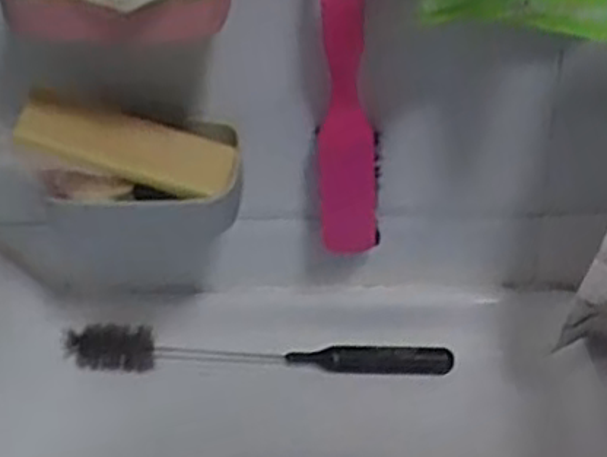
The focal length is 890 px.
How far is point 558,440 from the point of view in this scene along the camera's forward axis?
64.6 cm

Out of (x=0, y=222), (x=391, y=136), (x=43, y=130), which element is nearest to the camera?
(x=43, y=130)

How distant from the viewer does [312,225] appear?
2.192 ft

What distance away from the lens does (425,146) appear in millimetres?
622

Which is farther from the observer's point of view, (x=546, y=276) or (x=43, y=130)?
(x=546, y=276)

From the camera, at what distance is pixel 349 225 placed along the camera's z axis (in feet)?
2.11

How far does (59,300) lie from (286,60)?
0.26m

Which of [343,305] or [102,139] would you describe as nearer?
[102,139]

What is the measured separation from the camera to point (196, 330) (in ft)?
2.29

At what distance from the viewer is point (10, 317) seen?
0.67 metres

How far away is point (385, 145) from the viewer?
0.62 metres

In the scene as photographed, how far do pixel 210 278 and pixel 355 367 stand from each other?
0.442ft

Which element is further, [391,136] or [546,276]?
[546,276]

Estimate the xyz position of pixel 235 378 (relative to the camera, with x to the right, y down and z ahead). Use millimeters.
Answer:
(-52, 115, 685)

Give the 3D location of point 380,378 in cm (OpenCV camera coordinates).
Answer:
(5.8, 11.4, 67.2)

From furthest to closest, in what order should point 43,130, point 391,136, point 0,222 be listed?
point 0,222 → point 391,136 → point 43,130

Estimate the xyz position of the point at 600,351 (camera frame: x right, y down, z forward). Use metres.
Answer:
(0.214, 0.089, 0.635)

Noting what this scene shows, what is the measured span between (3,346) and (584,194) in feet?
1.46

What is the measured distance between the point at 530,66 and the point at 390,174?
0.12 meters

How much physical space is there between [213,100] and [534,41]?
0.22 m

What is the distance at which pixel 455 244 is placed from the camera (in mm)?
674

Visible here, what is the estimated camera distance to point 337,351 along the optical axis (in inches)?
26.57

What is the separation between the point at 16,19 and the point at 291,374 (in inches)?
13.18
